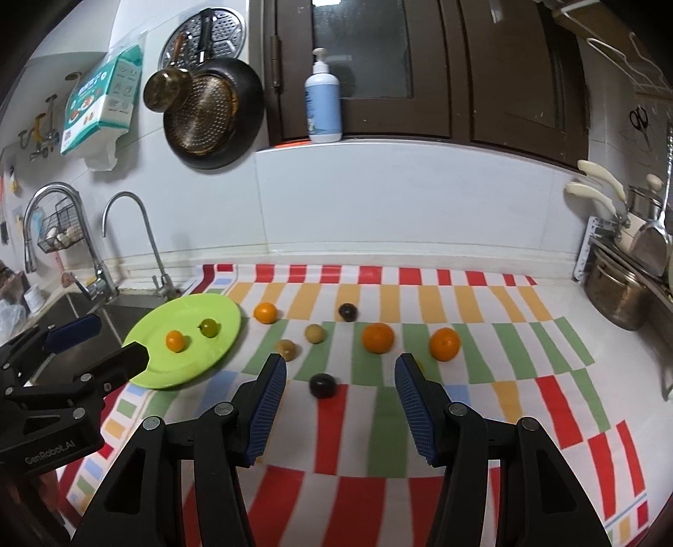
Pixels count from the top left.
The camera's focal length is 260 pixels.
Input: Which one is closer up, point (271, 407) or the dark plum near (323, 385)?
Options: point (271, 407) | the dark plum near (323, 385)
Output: point (271, 407)
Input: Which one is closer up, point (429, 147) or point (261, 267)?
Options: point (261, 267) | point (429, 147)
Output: point (429, 147)
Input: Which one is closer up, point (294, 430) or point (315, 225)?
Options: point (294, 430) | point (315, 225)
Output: point (294, 430)
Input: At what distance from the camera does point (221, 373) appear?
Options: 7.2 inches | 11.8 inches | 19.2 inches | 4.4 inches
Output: 11.8 inches
